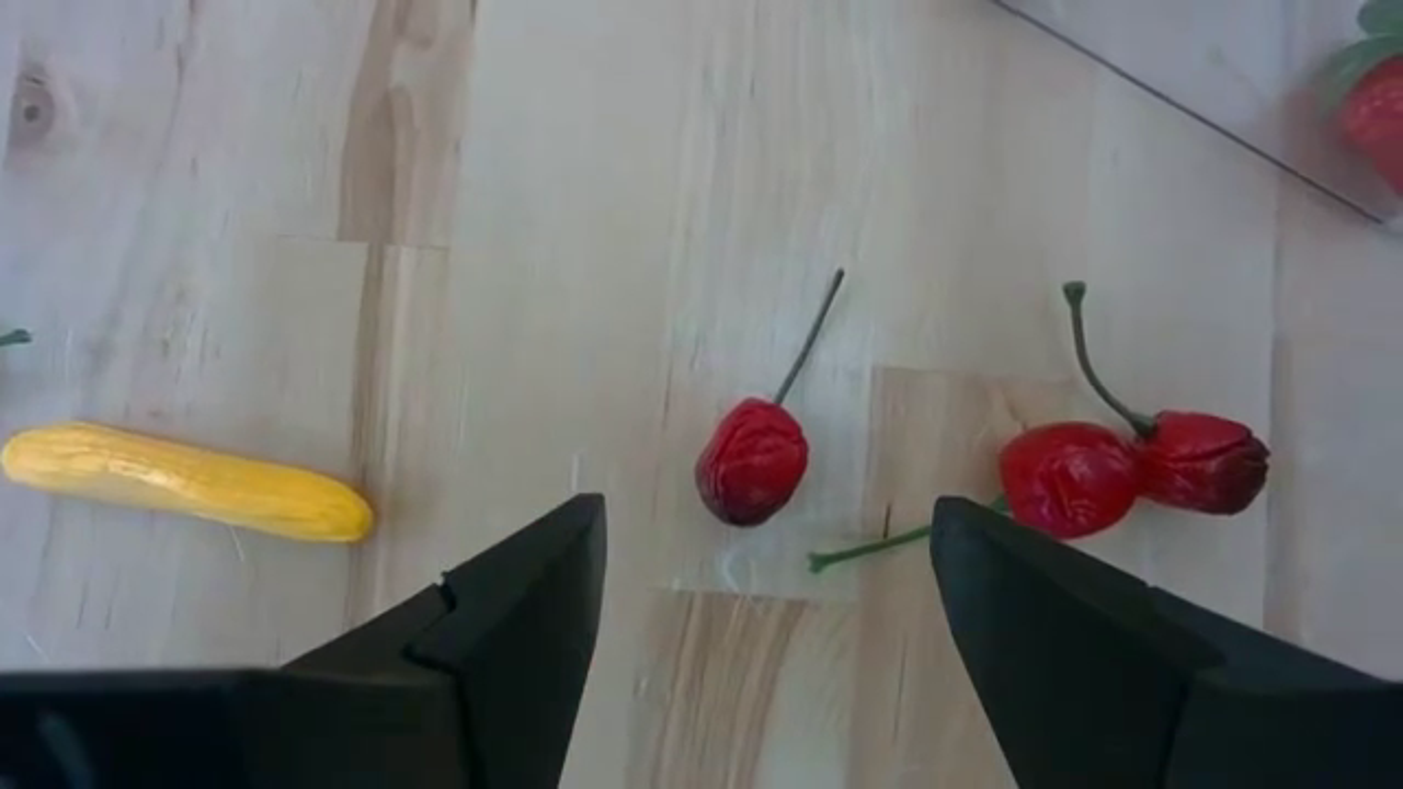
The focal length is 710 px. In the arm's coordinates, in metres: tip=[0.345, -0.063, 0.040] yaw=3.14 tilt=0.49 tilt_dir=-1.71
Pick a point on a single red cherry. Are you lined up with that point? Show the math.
Single red cherry: at (753, 459)
Going straight down, the gripper lands at: (755, 521)
Offset right in the picture ~ -0.001 m
Offset up in the picture ~ 0.011 m
Picture right, in the arm's axes = (cos(yaw), sin(yaw)) = (cos(3.14), sin(3.14)) = (-1.000, 0.002)
Picture up, in the arm's axes = (-sin(yaw), cos(yaw)) = (-0.002, -1.000)
Move = offset right * picture right + offset up * picture up = -0.001 * (-1.000, 0.002) + 0.011 * (-0.002, -1.000) = (0.001, -0.011) m
New position = tip + move = (0.345, -0.063) + (0.001, -0.011) = (0.346, -0.074) m
Distance to move = sqrt(0.001**2 + (-0.011)**2) = 0.011 m
Lined up (within 0.02 m)? 0.011 < 0.02, so yes
